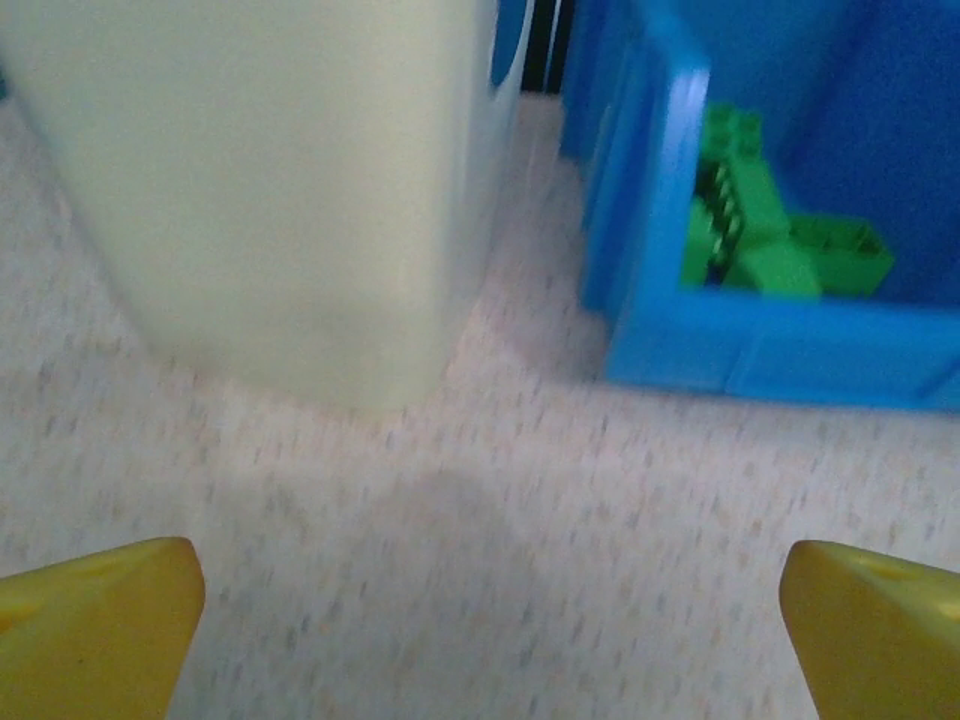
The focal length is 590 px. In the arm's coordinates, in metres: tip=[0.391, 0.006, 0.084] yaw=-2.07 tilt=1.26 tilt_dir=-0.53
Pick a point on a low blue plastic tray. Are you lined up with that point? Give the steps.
Low blue plastic tray: at (851, 83)
Spot straight below the gripper: (454, 704)
Error right in the picture ≈ 0.192 m
Error up in the picture ≈ 0.281 m
Picture right, in the arm's axes = (cos(yaw), sin(yaw)) = (cos(-2.07), sin(-2.07)) = (-0.479, -0.878)
Picture up, in the arm's axes = (-sin(yaw), cos(yaw)) = (0.878, -0.479)
Move = error right × picture right + error up × picture up = 0.192 × (-0.479, -0.878) + 0.281 × (0.878, -0.479) = (0.155, -0.303) m
Target = tip + move = (0.391, 0.006) + (0.155, -0.303) = (0.546, -0.297) m
Distance to move = √(0.155² + (-0.303)²) = 0.340 m
Lined up (within 0.02 m)? 0.340 ≥ 0.02, so no
